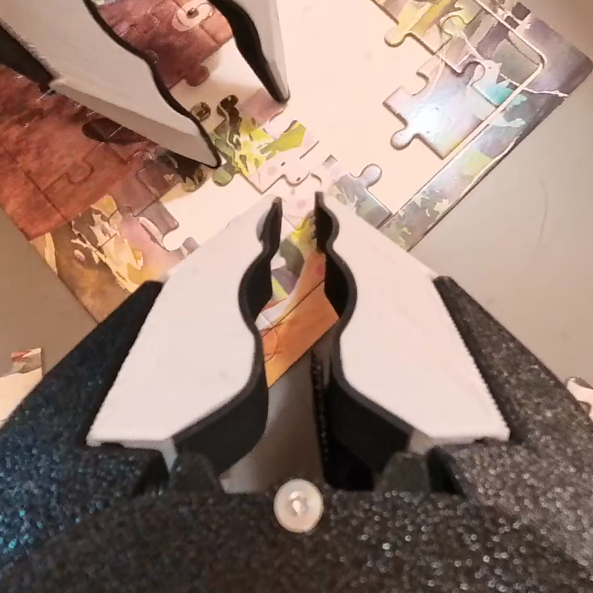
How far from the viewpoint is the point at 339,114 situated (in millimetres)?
162

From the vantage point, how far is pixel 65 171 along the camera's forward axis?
164 mm

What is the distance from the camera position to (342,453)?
155 mm

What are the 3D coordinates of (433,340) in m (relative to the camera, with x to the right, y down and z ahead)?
(0.026, 0.007, 0.081)

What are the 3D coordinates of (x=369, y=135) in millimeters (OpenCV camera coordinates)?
(30, -68, 161)

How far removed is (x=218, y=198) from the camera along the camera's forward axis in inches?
6.37

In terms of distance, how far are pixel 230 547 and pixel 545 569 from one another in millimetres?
35

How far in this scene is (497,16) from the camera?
161 millimetres

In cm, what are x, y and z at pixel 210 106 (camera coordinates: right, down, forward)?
(-3.6, -8.1, 16.4)

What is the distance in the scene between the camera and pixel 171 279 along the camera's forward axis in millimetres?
95

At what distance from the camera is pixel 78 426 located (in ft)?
0.23

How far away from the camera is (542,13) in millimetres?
160

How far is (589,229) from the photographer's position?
0.510ft
